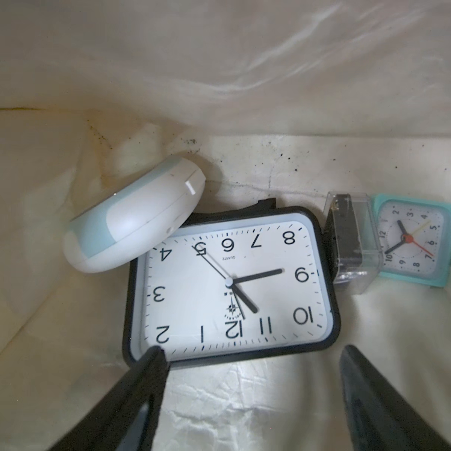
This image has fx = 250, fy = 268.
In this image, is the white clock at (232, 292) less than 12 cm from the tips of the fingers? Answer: yes
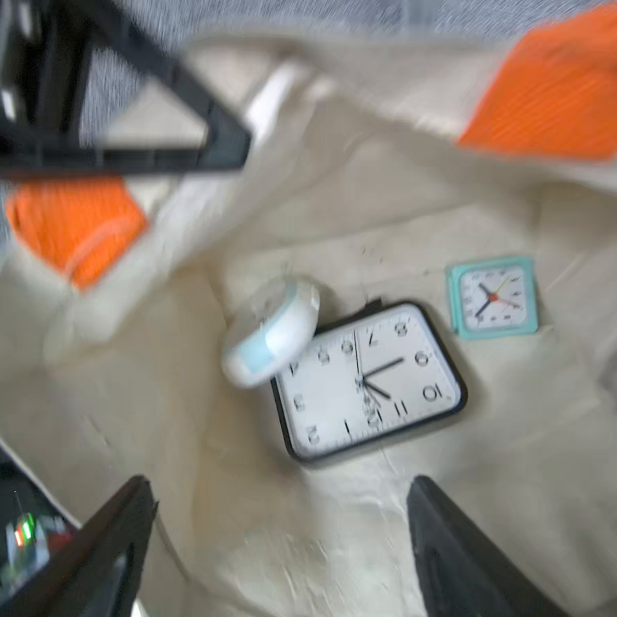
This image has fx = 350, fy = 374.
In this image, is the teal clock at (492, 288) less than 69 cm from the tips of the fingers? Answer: yes
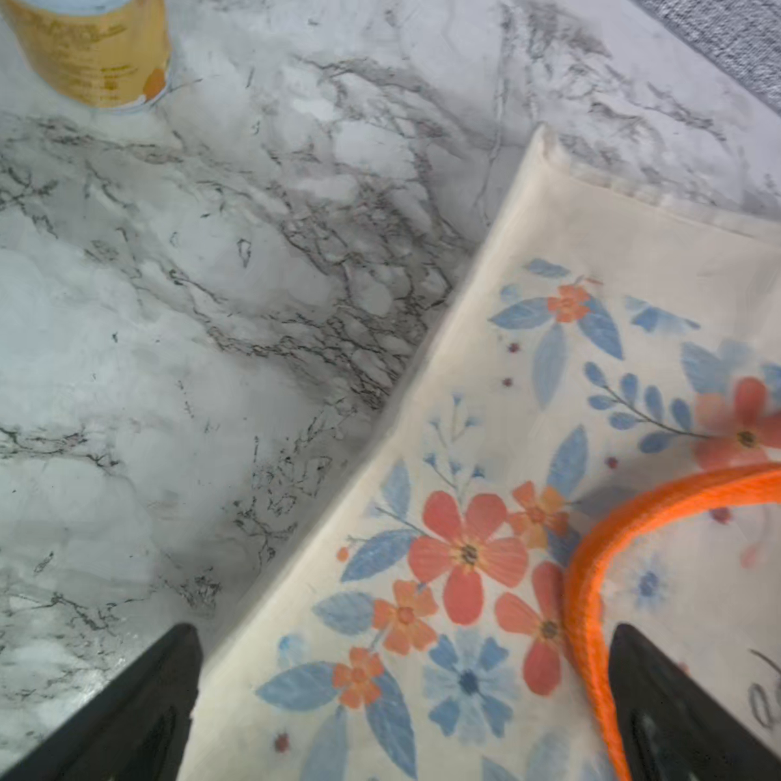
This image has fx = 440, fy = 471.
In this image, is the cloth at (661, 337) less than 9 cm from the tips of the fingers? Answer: no
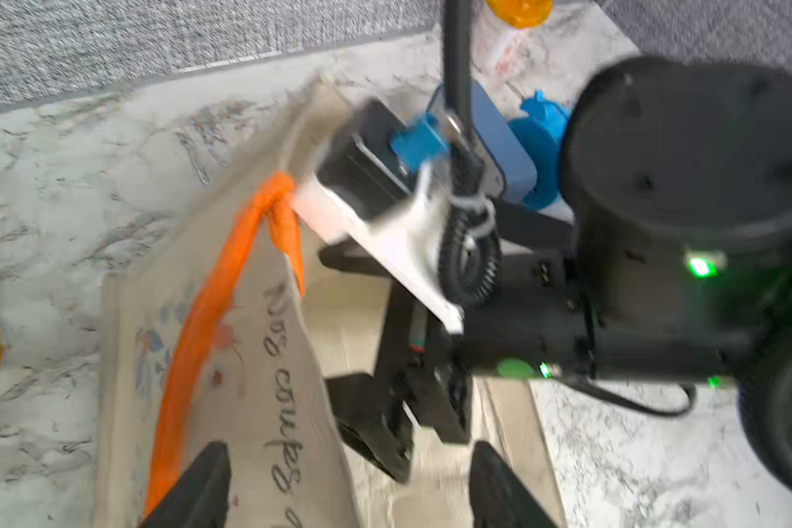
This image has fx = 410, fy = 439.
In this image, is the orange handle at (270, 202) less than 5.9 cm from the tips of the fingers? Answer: no
